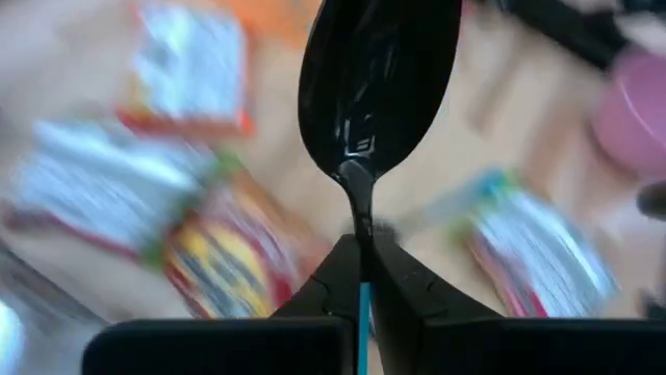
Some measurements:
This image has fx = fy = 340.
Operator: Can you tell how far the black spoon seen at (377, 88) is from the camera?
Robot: 98 mm.
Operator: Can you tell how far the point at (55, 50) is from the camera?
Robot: 325 mm.
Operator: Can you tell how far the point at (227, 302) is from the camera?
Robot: 222 mm.
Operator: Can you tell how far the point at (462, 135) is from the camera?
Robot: 373 mm.
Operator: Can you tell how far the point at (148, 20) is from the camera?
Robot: 317 mm.
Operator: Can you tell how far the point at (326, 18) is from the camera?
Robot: 92 mm.
